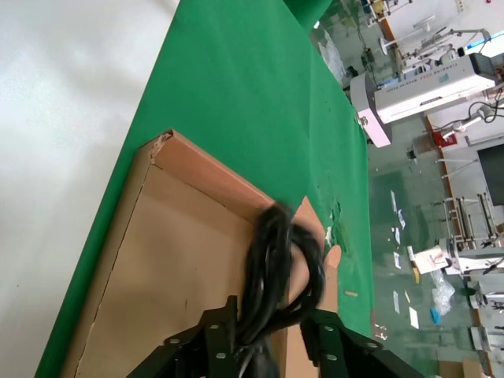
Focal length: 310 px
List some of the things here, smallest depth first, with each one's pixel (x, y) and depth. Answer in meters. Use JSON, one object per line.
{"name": "cardboard box", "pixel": [175, 249], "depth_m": 0.281}
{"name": "white robot machine", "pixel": [465, 76], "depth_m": 2.359}
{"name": "clear plastic bag", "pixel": [329, 53], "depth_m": 2.858}
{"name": "white paper sheet", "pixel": [413, 313], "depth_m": 3.058}
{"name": "white paper sheet", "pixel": [433, 259], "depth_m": 3.347}
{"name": "blue plastic object", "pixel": [435, 316], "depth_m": 3.621}
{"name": "clear plastic bag", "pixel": [443, 291], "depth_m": 4.125}
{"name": "red box", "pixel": [439, 142], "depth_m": 5.463}

